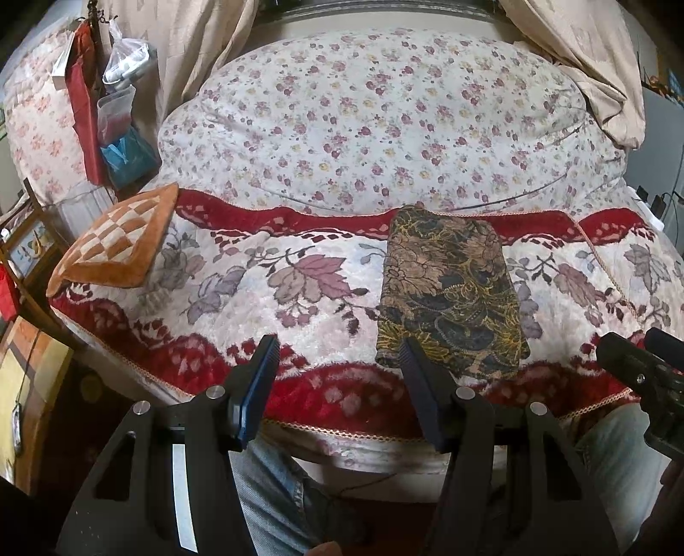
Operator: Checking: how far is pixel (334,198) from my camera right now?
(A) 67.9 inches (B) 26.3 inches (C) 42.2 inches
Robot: (B)
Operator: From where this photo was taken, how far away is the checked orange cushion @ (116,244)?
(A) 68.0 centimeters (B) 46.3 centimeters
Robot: (B)
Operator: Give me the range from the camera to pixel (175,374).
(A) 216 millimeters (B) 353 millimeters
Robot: (B)
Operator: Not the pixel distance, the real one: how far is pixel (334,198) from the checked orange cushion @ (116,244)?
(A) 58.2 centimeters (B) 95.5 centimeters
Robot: (A)
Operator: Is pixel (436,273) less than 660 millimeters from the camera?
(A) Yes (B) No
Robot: (A)
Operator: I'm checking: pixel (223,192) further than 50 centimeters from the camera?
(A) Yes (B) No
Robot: (A)
